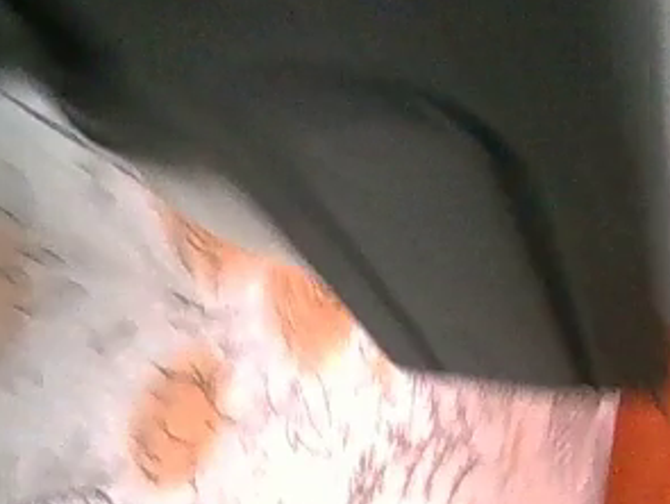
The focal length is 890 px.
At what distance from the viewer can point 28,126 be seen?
0.108 metres

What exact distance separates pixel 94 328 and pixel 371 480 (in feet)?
0.364

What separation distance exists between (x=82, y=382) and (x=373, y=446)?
0.355 ft

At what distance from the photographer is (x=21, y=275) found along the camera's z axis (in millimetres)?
108

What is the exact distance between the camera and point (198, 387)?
0.143 meters

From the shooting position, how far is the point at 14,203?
10.7 cm

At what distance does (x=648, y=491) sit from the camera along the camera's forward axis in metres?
0.615

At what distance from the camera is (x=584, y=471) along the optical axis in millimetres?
509

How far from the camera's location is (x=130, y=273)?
0.415 feet

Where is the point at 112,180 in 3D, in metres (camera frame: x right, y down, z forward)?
(-0.030, -0.009, 0.122)

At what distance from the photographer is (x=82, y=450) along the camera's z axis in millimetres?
119

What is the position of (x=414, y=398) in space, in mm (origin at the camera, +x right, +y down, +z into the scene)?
(22, 40, 236)

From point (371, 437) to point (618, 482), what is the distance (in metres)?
0.473

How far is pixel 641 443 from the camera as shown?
629 mm

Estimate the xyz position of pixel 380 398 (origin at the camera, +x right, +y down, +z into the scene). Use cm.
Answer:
(1.1, 3.6, 21.4)
